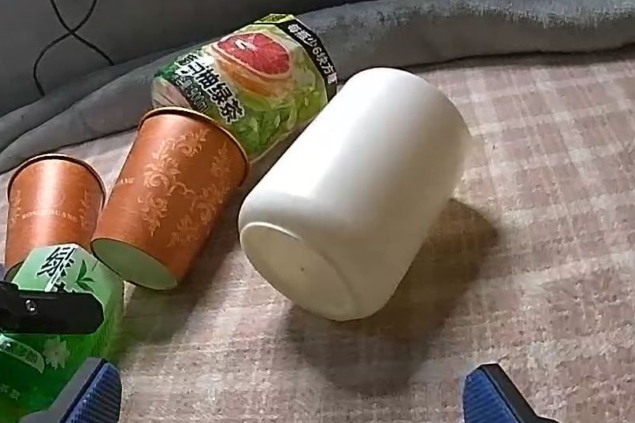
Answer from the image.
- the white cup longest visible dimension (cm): 10.8
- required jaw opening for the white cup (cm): 6.4
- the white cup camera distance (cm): 16.1
